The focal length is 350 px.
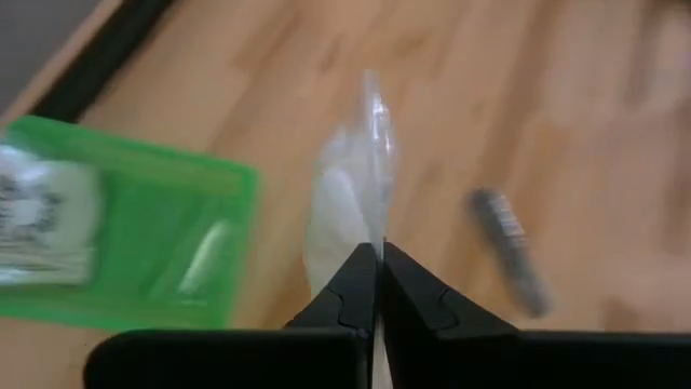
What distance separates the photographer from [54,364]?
0.231 metres

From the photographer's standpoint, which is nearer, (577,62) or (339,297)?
(339,297)

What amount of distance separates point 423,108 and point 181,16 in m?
0.235

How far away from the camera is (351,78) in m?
0.331

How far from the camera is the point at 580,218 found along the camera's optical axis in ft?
1.161

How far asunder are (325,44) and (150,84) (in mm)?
158

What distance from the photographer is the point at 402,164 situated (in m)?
0.323

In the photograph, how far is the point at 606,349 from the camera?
3.5 cm

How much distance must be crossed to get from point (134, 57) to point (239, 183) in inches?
5.43

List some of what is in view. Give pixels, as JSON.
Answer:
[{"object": "white crinkly packet", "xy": [349, 195]}]

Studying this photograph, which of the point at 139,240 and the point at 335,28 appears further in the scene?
the point at 335,28

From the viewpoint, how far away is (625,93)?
408 millimetres

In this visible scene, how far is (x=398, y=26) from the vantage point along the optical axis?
357 mm

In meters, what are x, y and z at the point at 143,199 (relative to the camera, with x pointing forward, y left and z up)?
(0.265, 0.156, -0.001)

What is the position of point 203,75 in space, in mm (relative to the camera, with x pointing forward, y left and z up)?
(299, 124, 106)

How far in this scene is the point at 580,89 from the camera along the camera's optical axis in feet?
1.291

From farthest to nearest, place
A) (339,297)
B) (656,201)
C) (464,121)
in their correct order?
(656,201) → (464,121) → (339,297)

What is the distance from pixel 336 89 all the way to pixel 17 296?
0.285 metres
